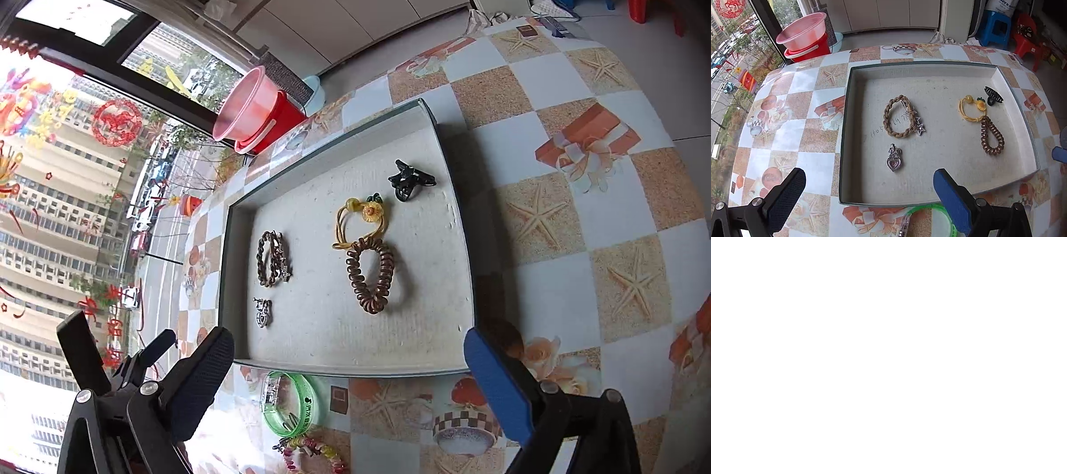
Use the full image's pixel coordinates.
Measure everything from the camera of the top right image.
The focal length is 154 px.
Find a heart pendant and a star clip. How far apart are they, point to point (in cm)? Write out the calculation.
Heart pendant: at (894, 161), depth ≈ 18.8 cm
Star clip: at (916, 120), depth ≈ 20.7 cm
Difference in the image plane ≈ 6.3 cm
Depth difference = 20.7 - 18.8 = 1.9 cm
Total distance = √(difference in the image plane² + depth difference²) = √(6.3² + 1.9²) = 6.6 cm
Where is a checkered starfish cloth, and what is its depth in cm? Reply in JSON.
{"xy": [807, 129], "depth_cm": 24.6}
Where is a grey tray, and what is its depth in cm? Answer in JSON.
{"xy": [917, 67], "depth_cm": 24.0}
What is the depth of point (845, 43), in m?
1.354
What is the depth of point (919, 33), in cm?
127.6
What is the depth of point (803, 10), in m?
1.042
